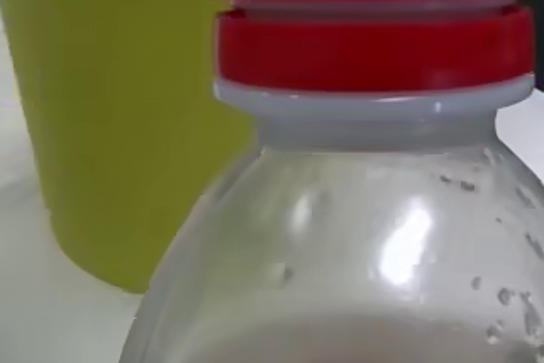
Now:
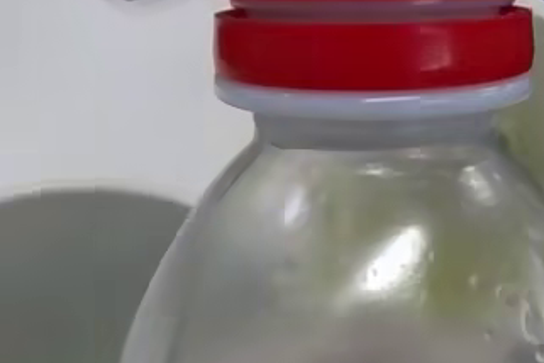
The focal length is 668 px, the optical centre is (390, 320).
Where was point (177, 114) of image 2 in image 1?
out of view
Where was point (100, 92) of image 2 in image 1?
out of view
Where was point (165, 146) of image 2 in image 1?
out of view
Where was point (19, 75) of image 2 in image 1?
out of view
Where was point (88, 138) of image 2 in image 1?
out of view
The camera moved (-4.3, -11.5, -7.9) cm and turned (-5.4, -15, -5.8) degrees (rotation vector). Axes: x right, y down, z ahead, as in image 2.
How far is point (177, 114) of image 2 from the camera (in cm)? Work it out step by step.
Match in image 1: out of view, so can't triangulate
Estimated depth ≈ 66.9 cm
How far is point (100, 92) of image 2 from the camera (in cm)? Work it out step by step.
Match in image 1: out of view, so can't triangulate
Estimated depth ≈ 67.4 cm
